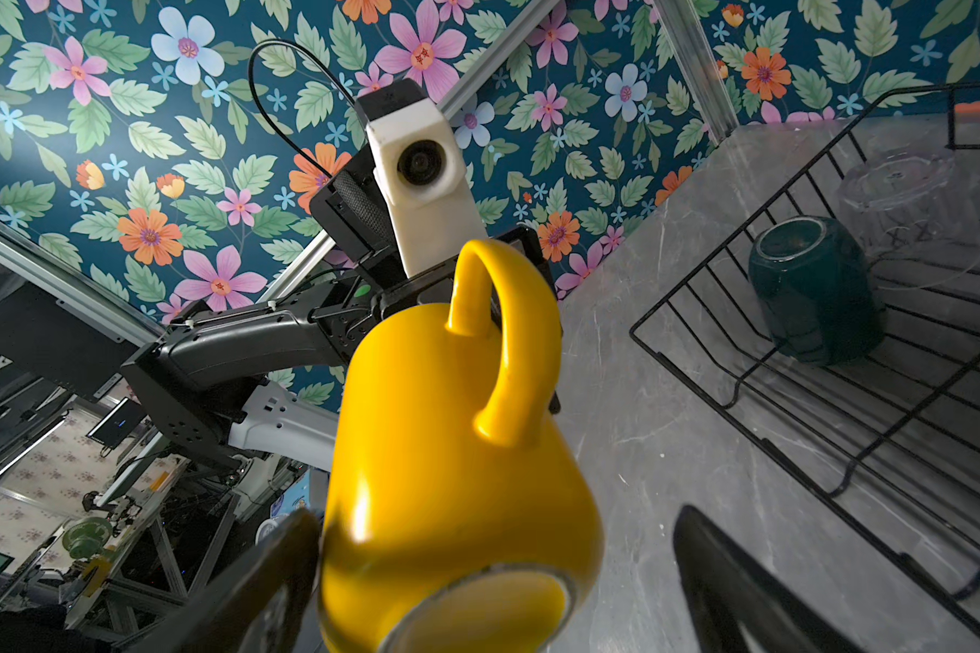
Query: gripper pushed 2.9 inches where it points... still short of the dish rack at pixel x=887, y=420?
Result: Yes
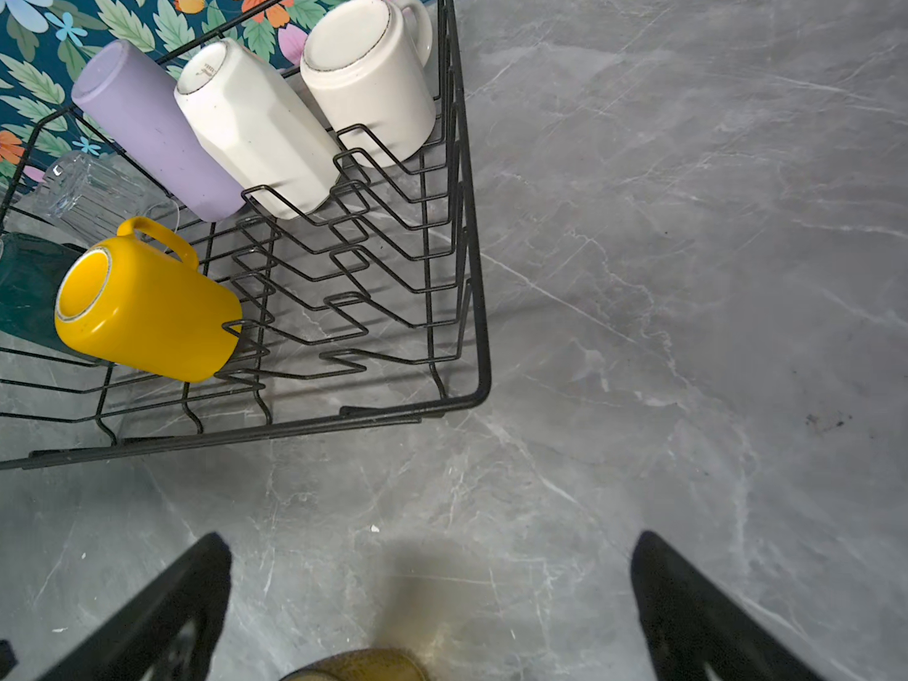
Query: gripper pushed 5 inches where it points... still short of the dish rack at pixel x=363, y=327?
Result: Yes
